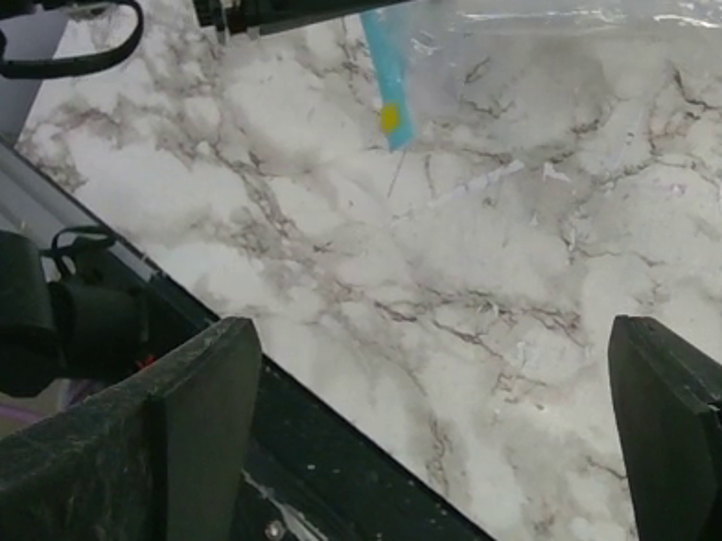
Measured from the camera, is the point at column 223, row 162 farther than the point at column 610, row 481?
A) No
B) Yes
B
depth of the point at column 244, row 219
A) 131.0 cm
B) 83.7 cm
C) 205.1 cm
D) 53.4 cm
D
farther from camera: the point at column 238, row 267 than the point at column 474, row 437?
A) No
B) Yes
B
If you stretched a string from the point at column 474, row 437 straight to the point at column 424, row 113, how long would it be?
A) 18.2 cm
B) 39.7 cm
A
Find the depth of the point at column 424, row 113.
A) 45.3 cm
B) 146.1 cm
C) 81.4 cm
A
